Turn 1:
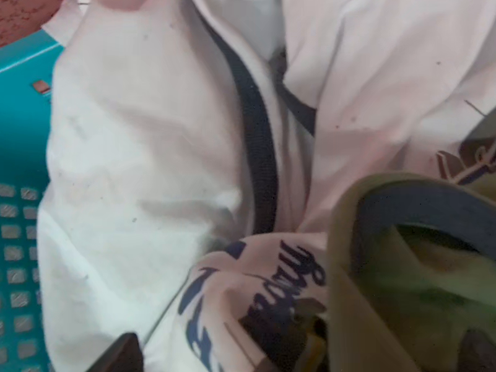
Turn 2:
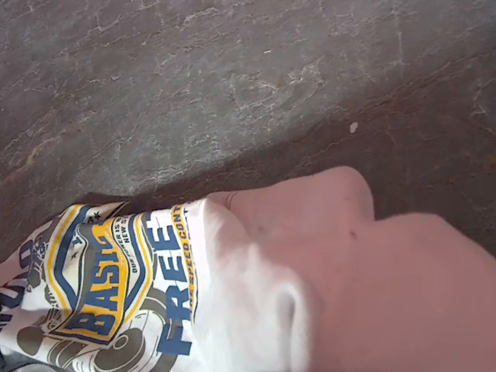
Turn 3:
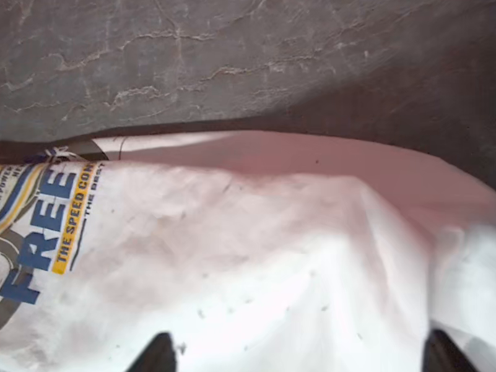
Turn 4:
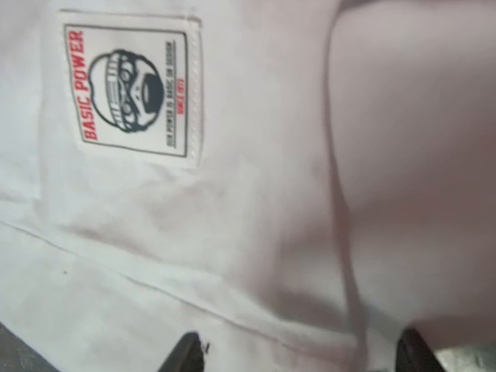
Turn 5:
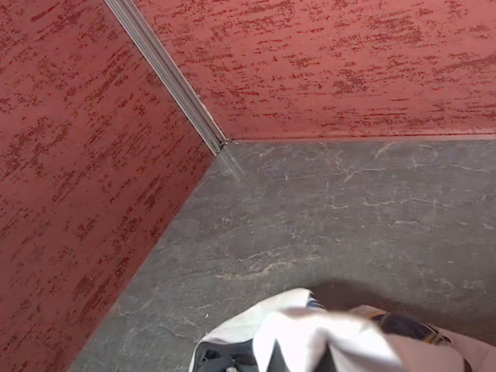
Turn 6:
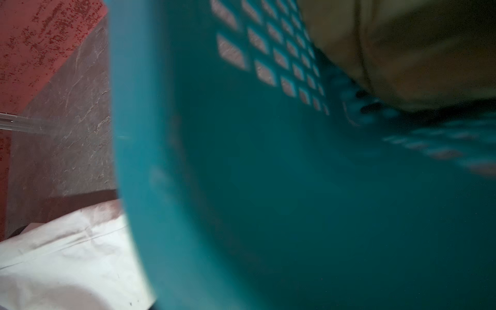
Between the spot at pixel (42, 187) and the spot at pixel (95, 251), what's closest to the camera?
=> the spot at pixel (95, 251)
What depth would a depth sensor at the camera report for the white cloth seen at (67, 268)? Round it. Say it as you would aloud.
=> twenty-three centimetres
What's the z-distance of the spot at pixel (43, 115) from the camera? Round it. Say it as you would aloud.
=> thirty-eight centimetres
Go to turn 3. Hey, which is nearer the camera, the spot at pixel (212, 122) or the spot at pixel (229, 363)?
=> the spot at pixel (229, 363)
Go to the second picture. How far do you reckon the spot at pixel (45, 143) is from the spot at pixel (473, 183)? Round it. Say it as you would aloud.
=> forty-one centimetres
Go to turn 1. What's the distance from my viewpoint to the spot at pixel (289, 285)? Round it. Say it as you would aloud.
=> sixteen centimetres
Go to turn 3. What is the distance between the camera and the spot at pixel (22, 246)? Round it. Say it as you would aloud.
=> twenty-nine centimetres
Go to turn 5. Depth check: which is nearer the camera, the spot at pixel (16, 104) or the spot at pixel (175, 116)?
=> the spot at pixel (16, 104)
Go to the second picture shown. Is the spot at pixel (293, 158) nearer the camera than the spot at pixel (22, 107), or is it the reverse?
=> the spot at pixel (293, 158)
